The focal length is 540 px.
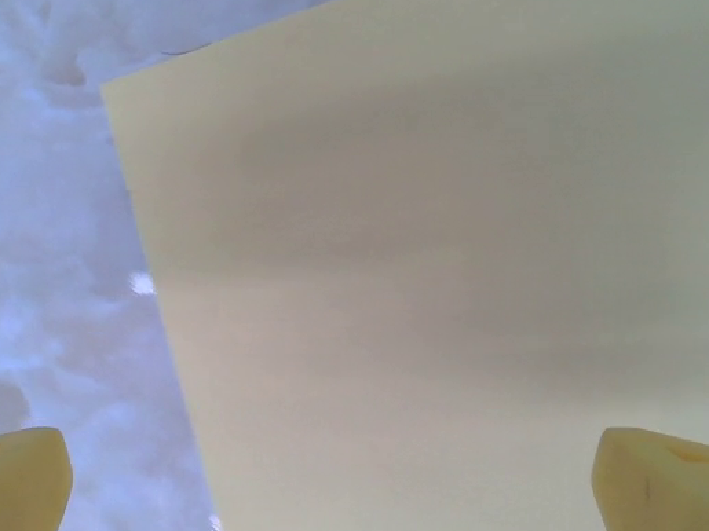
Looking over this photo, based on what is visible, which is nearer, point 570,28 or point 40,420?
point 570,28

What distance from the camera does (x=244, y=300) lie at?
141 millimetres

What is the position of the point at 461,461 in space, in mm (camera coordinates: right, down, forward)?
(27, 49, 137)

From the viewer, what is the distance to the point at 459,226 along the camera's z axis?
0.13 metres

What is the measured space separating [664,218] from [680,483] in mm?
69

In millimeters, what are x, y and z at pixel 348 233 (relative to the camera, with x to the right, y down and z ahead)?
(-1, -8, 135)

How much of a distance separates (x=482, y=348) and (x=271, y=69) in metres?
0.09

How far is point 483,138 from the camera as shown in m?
0.13

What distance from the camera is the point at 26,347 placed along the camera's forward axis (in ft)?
0.50

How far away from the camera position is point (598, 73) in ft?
0.40

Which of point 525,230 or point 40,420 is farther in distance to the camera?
point 40,420

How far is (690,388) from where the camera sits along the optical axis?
0.13 metres

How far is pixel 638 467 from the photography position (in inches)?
3.29

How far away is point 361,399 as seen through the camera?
5.47 inches

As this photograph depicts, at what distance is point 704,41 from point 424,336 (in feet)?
0.30

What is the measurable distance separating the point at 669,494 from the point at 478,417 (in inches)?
2.37

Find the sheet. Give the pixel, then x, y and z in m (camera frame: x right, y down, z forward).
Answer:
(466,271), at (0.027, 0.001, 0.132)
